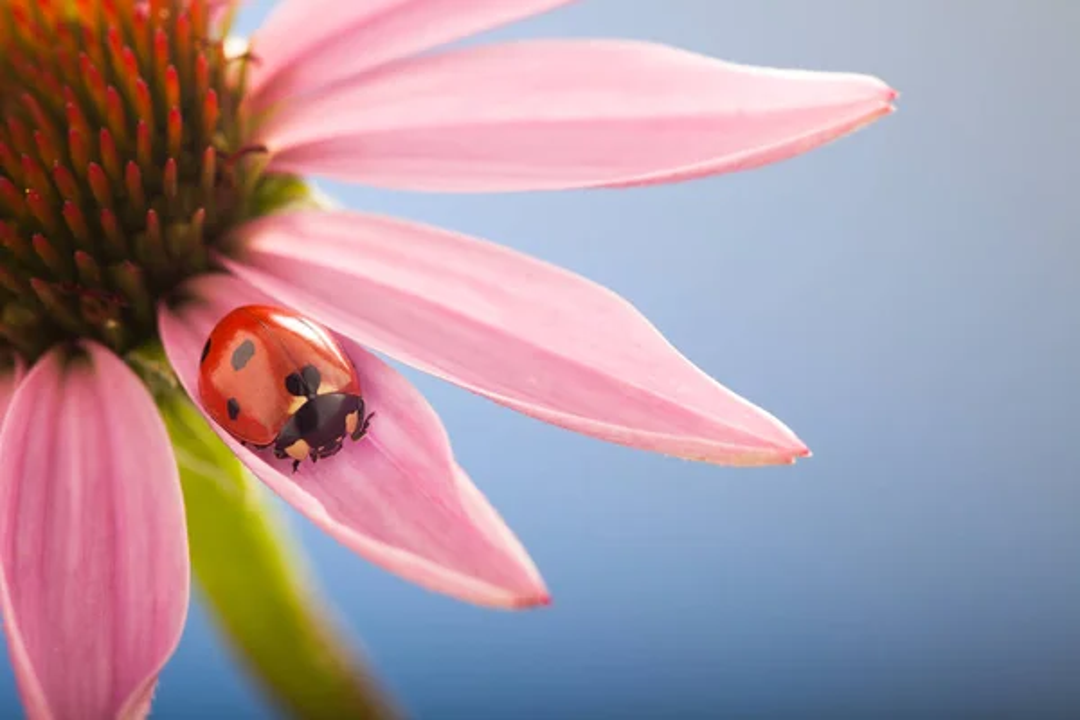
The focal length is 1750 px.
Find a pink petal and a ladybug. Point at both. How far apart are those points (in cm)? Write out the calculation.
Pink petal: pixel (564, 117), depth: about 7.8 cm
Ladybug: pixel (281, 384), depth: about 6.9 cm
Difference across the image: about 1.6 cm
Depth difference = 7.8 - 6.9 = 0.9 cm
Straight-line distance = sqrt(difference across the image^2 + depth difference^2) = sqrt(1.6^2 + 0.9^2) = 1.8 cm
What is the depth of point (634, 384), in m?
0.068
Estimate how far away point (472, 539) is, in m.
0.064
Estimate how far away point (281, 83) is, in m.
0.087
